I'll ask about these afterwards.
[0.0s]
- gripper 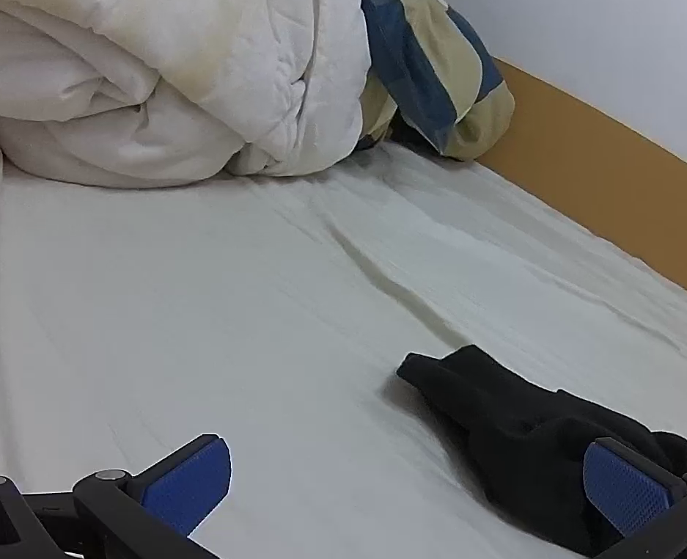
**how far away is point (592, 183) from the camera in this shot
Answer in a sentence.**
Point (592, 183) appears at a camera distance of 38.8in.

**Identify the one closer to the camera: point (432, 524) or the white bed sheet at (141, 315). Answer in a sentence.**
In the depth comparison of point (432, 524) and the white bed sheet at (141, 315), the closer one is point (432, 524).

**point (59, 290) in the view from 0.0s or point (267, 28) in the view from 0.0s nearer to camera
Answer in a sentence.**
Of point (59, 290) in the view from 0.0s and point (267, 28) in the view from 0.0s, the lower depth value goes to point (59, 290) in the view from 0.0s.

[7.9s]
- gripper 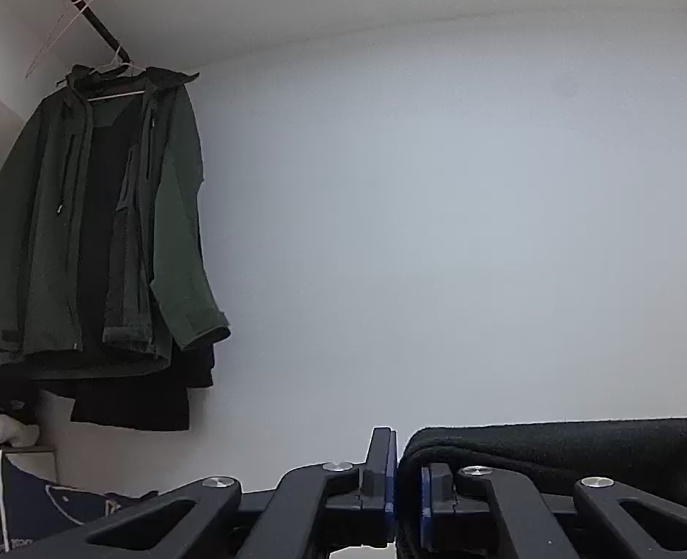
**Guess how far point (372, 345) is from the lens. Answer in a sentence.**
Point (372, 345) is at a depth of 52.8in.

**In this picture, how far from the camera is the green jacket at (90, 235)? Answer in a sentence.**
From the lens, the green jacket at (90, 235) is about 49.8in away.

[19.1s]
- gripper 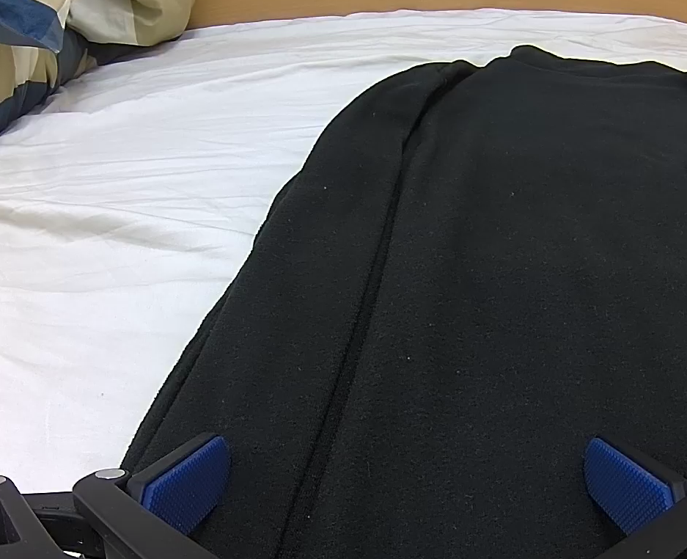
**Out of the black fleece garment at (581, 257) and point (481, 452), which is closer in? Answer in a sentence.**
Between the black fleece garment at (581, 257) and point (481, 452), the one that comes first in depth is point (481, 452).

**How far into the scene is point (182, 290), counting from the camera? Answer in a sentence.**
From where the picture was taken, point (182, 290) is about 9.6in away.

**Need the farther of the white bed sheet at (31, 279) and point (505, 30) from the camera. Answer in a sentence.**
As for the white bed sheet at (31, 279) and point (505, 30), the farther away is point (505, 30).

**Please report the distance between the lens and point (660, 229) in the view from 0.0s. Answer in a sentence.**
Seen from the camera, point (660, 229) in the view from 0.0s lies at a depth of 36.9in.

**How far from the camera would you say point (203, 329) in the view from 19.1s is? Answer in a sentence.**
Relative to the camera, point (203, 329) in the view from 19.1s sits at a depth of 8.2in.

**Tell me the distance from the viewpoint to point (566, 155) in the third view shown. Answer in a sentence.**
The distance between the lens and point (566, 155) in the third view shown is 12.3in.

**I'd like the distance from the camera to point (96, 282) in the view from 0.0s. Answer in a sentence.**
The distance between the lens and point (96, 282) in the view from 0.0s is 12.5in.

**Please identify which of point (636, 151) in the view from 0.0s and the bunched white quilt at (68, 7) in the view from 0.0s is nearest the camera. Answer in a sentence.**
Looking at point (636, 151) in the view from 0.0s and the bunched white quilt at (68, 7) in the view from 0.0s, the camera sits closer to the bunched white quilt at (68, 7) in the view from 0.0s.

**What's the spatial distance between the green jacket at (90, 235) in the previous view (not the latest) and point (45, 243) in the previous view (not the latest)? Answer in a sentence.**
Measured in 3D, the distance from the green jacket at (90, 235) in the previous view (not the latest) to point (45, 243) in the previous view (not the latest) is 4.7in.

